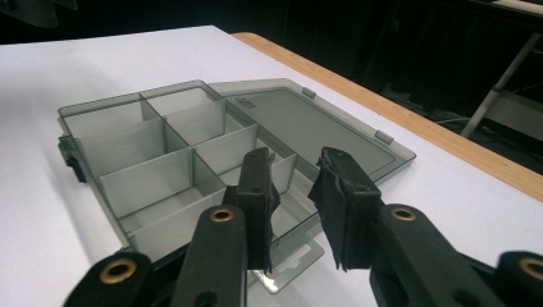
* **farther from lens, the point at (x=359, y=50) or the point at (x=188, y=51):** point at (x=359, y=50)
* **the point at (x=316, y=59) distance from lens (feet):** 5.1
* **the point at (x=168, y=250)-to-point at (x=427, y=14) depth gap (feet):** 5.0
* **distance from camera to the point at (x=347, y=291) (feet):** 0.6
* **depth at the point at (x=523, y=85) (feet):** 4.3
